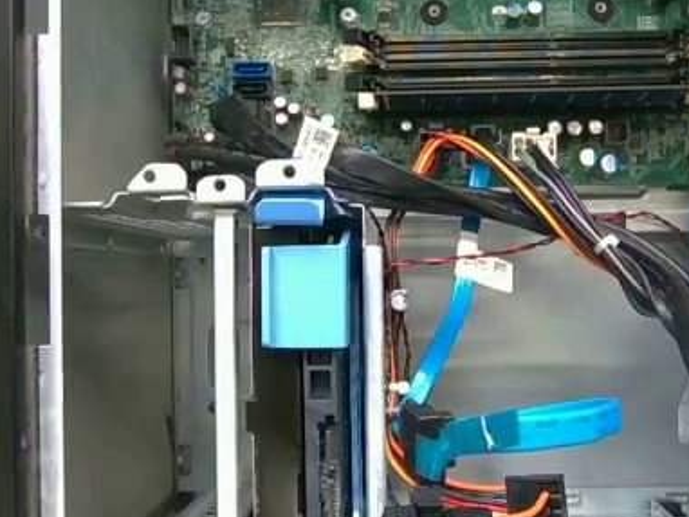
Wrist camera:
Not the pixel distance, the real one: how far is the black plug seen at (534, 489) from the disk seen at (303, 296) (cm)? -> 7.9 cm
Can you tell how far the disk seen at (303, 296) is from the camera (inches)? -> 7.2 in
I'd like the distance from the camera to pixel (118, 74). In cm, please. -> 27.4 cm
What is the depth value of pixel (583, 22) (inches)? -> 12.4 in
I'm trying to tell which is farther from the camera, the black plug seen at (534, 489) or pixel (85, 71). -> Pixel (85, 71)
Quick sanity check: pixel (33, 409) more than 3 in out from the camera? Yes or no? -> Yes
